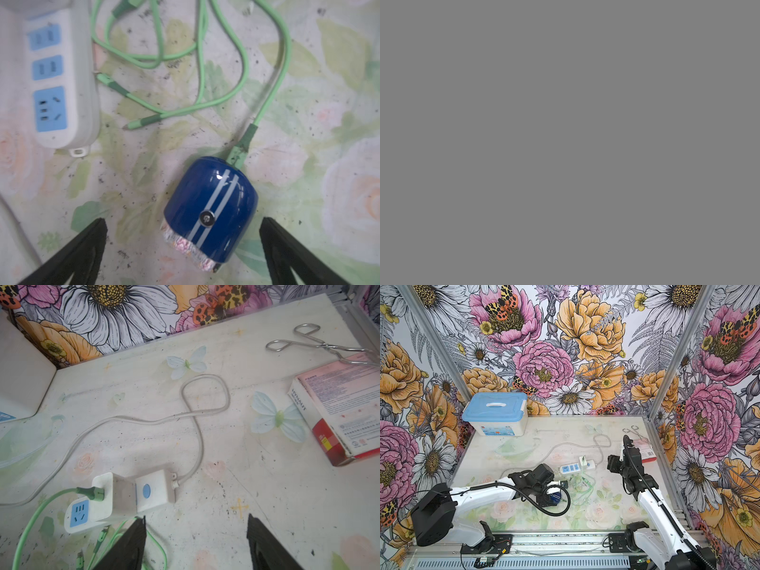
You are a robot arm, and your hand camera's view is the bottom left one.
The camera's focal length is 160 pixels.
The forward distance from the fingertips along the tool axis to the pink-and-red carton at (358,408) is 15 cm.
The gripper is lined up with the pink-and-red carton at (358,408) once it moves 22 cm to the right and 2 cm up.
